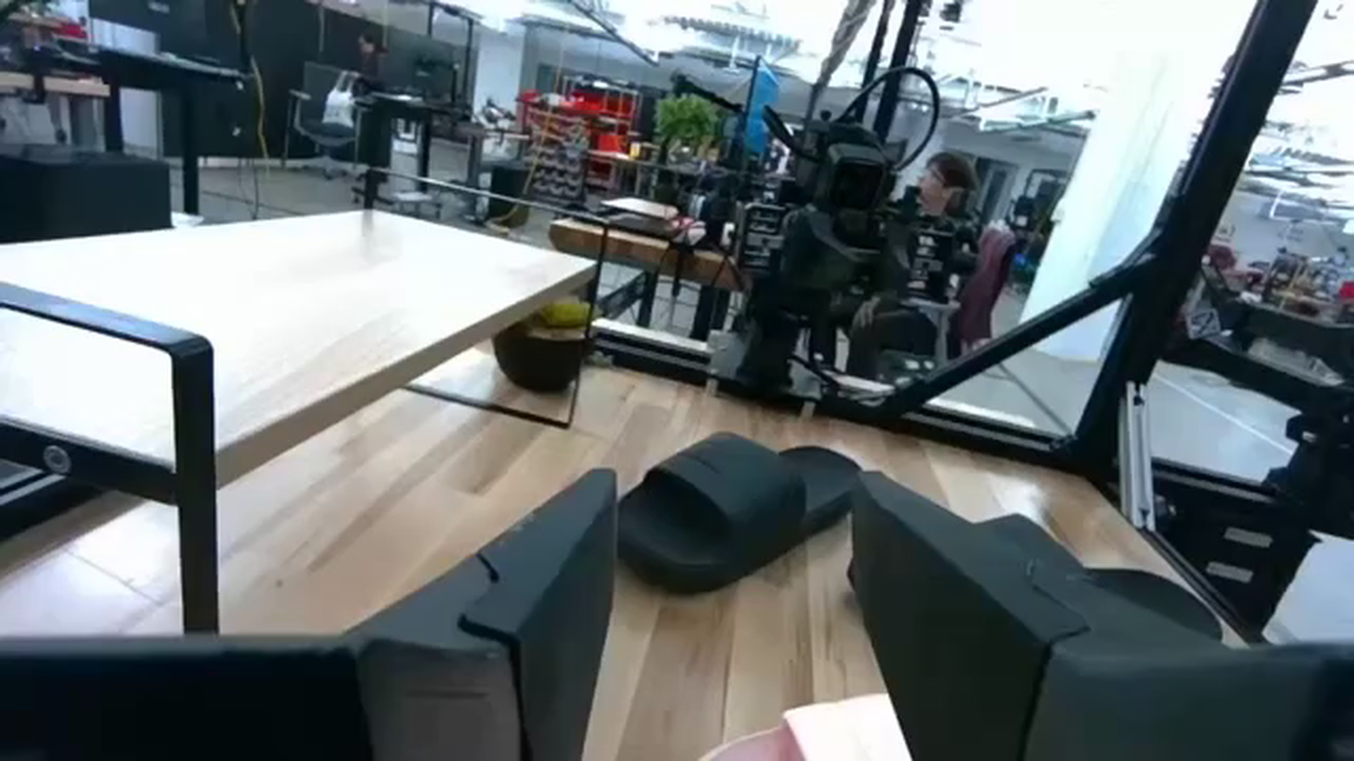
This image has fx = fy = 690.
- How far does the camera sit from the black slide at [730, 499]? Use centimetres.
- Looks like 42.5 centimetres.
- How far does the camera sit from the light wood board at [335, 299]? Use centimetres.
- Looks like 32.5 centimetres.
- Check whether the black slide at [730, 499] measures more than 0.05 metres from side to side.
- yes
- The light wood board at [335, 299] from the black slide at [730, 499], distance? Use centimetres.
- Close to 24.7 centimetres.
